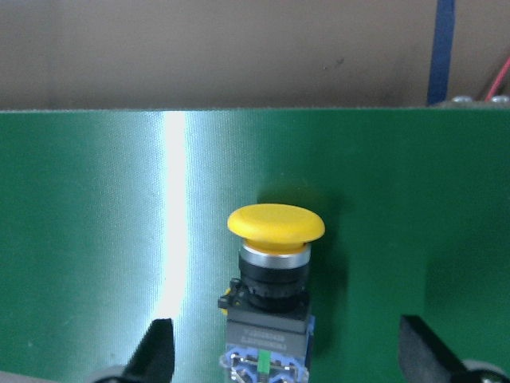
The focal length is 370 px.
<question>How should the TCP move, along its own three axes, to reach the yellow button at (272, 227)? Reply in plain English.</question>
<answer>Travel 0.6 cm left, 4.5 cm up and 1.2 cm back.</answer>
